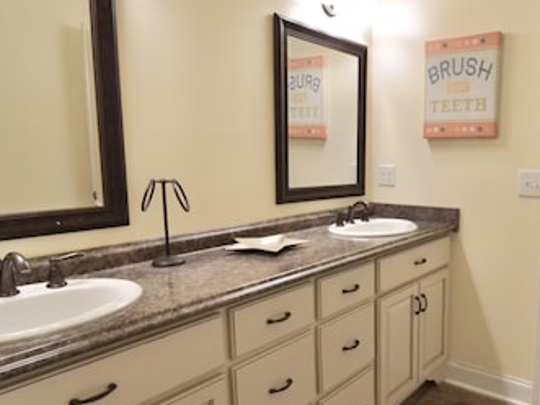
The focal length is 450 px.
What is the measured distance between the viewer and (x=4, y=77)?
1413 mm

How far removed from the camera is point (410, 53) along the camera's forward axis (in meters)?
2.32

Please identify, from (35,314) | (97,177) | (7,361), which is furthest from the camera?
(97,177)

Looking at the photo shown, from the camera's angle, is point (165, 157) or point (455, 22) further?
point (455, 22)

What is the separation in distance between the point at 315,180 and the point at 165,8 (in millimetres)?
997

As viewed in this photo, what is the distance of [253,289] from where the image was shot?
1309mm

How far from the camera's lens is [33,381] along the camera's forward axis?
977 millimetres

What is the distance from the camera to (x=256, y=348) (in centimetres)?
136

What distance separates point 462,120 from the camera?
211cm

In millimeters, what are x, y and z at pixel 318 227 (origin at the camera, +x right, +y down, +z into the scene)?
(260, 126, 2242)

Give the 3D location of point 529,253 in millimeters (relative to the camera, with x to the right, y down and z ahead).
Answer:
(1243, 246, 1967)

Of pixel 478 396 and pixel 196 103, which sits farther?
pixel 478 396

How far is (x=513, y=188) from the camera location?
1993mm

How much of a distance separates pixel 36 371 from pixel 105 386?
150mm

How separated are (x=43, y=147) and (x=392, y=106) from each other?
1.66m

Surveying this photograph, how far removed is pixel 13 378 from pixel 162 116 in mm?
981

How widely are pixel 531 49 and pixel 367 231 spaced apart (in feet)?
3.68

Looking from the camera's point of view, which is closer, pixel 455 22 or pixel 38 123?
pixel 38 123

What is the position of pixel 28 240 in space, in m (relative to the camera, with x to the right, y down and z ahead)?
(-0.67, 0.11, 1.46)

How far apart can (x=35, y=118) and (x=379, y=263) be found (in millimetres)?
1243

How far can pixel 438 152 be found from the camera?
2.26m

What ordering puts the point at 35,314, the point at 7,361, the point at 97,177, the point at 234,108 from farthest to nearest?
the point at 234,108
the point at 97,177
the point at 35,314
the point at 7,361

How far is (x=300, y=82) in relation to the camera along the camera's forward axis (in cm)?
213
